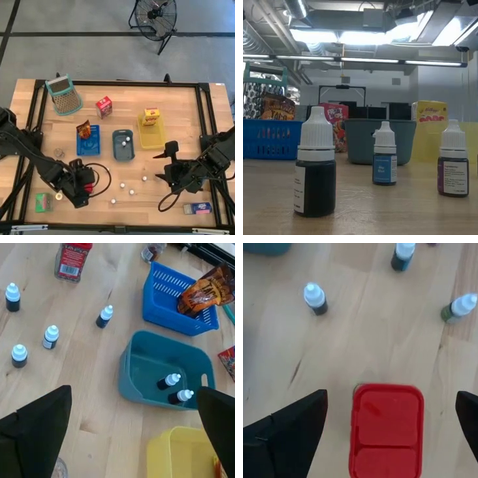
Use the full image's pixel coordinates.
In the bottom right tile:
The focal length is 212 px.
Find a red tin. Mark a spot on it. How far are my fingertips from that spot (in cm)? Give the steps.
Where the fingertips would meet: pixel (391, 399), depth: about 11.0 cm
Red tin: pixel (385, 429), depth: about 13.5 cm
Ahead = object depth - fingertip depth = 13.5 - 11.0 = 2.5 cm
Right of the fingertips: about -0.1 cm
Down from the fingertips: about 2.4 cm
Total distance = sqrt(ahead^2 + right^2 + down^2) = sqrt(2.5^2 + (-0.1)^2 + 2.4^2) = 3.5 cm
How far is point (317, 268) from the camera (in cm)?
22.4
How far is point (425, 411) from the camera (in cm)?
22.1
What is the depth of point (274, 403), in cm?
20.9
